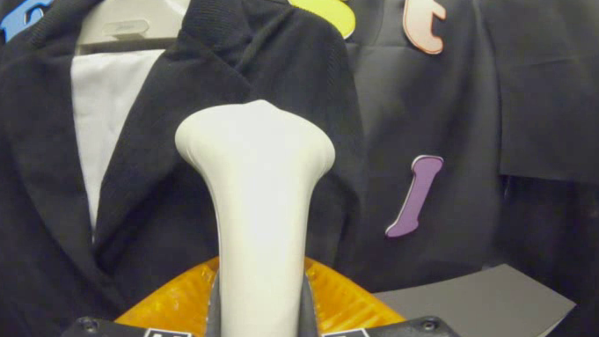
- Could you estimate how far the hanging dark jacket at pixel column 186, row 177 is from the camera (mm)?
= 198
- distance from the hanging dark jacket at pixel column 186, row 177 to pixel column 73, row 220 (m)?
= 0.106
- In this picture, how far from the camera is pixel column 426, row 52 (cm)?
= 69.6
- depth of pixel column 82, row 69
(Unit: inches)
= 7.0
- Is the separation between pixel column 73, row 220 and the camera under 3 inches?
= no
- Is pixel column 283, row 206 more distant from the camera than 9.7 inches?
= no
